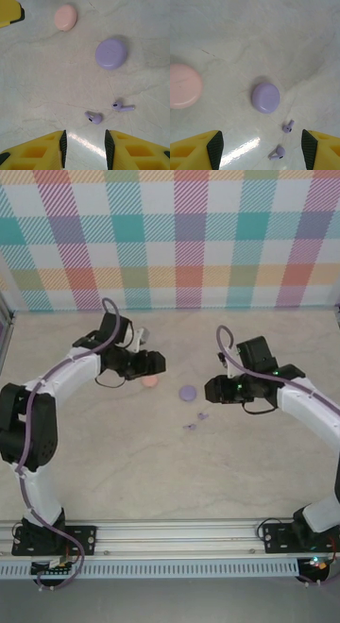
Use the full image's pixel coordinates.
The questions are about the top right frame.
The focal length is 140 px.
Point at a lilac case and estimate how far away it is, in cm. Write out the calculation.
Position in the image: (265, 97)
Opposite edges: (266, 82), (266, 113)
Span in the image = 113 - 82 = 31 px
Real span ≈ 4.7 cm
Distance = focal length * real span / span in the image = 140 * 4.7 / 31 = 21.2 cm
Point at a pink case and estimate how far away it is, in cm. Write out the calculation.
Position in the image: (177, 85)
Opposite edges: (177, 63), (177, 108)
Span in the image = 108 - 63 = 45 px
Real span ≈ 4.8 cm
Distance = focal length * real span / span in the image = 140 * 4.8 / 45 = 14.9 cm
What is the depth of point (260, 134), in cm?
23.3
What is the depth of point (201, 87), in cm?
16.4
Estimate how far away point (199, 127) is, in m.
0.177
